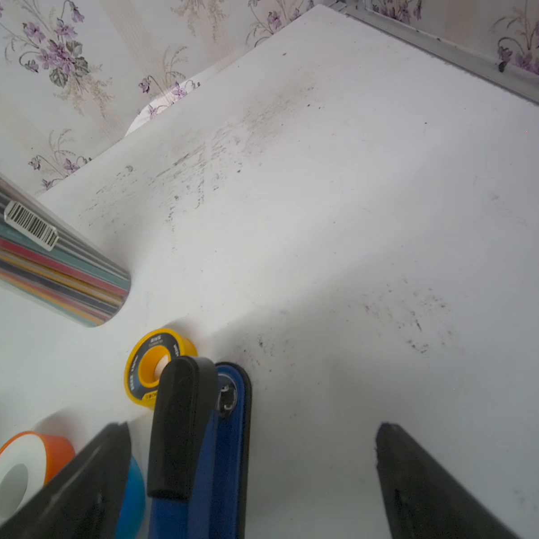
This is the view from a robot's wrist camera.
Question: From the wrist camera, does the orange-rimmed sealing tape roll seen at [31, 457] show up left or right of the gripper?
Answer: left

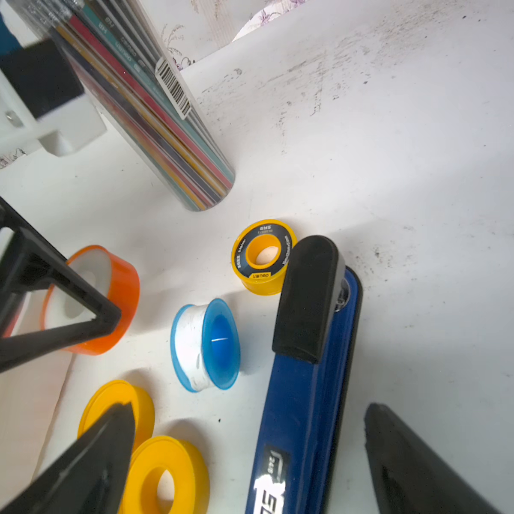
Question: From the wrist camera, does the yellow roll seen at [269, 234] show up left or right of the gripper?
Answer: right

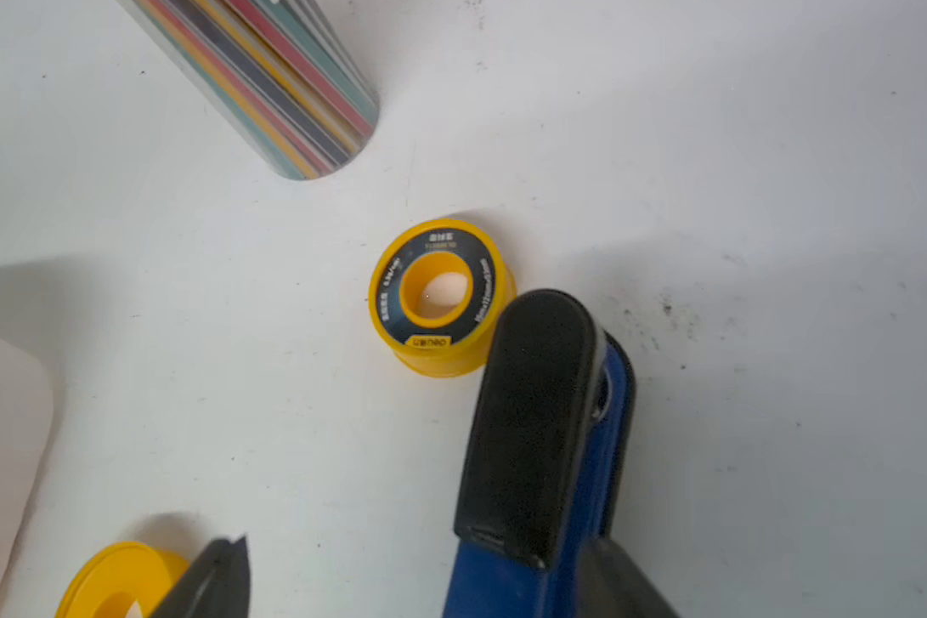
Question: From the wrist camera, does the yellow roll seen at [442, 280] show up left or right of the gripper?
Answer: right

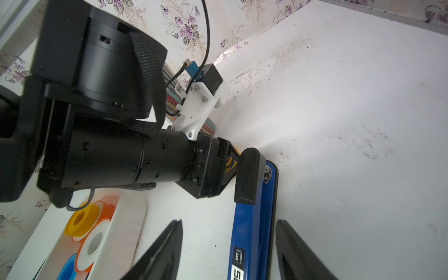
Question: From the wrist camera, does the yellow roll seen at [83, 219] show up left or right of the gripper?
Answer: left

